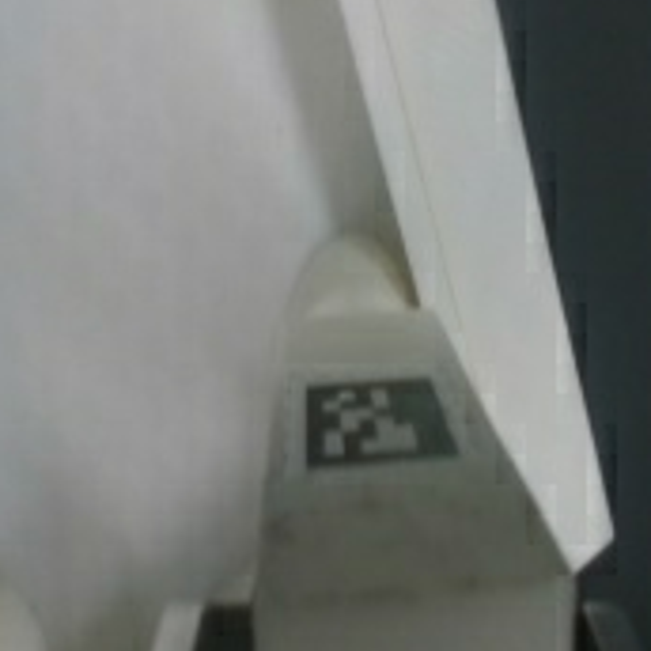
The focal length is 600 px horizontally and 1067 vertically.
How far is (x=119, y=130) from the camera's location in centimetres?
14.8

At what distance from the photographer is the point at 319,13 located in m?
0.143

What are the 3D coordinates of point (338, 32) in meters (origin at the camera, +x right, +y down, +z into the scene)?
(0.003, -0.040, 0.143)

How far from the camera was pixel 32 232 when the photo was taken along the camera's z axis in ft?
0.499

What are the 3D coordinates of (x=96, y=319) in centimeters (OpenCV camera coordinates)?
(-5.9, -0.1, 15.6)

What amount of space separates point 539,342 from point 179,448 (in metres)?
0.093

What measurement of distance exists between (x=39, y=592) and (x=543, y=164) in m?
0.150

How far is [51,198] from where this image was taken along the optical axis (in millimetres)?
151

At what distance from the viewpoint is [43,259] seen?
0.153m

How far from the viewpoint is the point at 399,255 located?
0.145 metres

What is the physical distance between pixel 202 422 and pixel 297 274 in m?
0.034

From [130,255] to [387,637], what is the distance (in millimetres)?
111

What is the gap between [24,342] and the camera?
0.516 feet

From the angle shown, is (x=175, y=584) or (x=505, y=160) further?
(x=175, y=584)

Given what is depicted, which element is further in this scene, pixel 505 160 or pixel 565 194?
pixel 565 194

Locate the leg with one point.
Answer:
(384, 478)

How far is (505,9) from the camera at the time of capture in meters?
0.144
